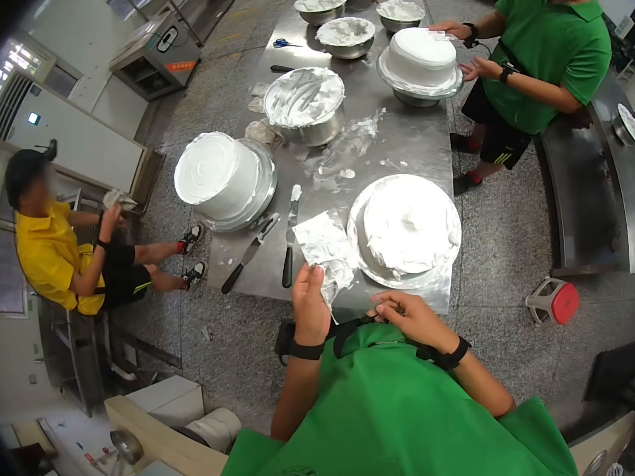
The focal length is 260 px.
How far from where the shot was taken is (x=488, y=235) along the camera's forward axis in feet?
4.293

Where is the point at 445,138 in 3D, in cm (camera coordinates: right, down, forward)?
(41.9, -33.7, 72.3)

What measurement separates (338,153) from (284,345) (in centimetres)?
59.9

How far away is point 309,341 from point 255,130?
74.0 centimetres

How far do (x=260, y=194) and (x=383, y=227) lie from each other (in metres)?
0.347

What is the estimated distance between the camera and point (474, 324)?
4.147ft

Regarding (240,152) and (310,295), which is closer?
(310,295)

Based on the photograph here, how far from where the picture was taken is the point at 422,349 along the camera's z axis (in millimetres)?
418

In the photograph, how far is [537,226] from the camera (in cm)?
121.5

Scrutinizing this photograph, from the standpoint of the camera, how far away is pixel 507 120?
71.3 centimetres

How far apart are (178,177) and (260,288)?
1.345 ft

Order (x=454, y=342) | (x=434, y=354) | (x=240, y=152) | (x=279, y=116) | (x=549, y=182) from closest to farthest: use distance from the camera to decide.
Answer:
1. (x=454, y=342)
2. (x=434, y=354)
3. (x=240, y=152)
4. (x=279, y=116)
5. (x=549, y=182)

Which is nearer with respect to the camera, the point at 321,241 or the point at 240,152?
the point at 321,241

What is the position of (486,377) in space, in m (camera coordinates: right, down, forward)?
(0.284, 0.239, 0.313)

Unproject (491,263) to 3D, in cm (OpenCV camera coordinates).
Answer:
(106.0, 15.0, 128.5)

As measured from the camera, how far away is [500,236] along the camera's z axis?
1282 millimetres

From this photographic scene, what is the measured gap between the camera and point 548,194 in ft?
3.956

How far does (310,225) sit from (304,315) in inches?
5.91

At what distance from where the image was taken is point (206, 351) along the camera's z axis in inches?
59.52

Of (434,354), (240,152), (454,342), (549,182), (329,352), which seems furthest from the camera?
(549,182)

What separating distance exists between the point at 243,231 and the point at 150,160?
1.648m

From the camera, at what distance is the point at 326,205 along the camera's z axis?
76.4cm

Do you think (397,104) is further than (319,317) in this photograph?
Yes
